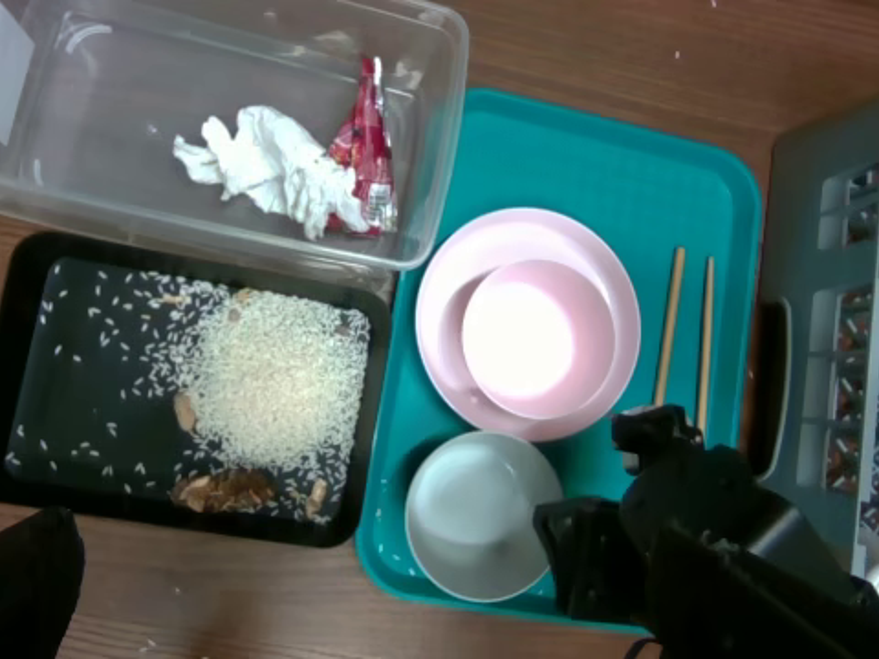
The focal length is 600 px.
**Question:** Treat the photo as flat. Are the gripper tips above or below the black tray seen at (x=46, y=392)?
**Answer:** In the photo, the gripper tips are below the black tray seen at (x=46, y=392).

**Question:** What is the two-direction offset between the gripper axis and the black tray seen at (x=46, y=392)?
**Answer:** The gripper should go 236mm left and 159mm down.

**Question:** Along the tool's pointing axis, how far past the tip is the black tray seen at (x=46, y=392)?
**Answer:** The black tray seen at (x=46, y=392) is 298mm ahead.

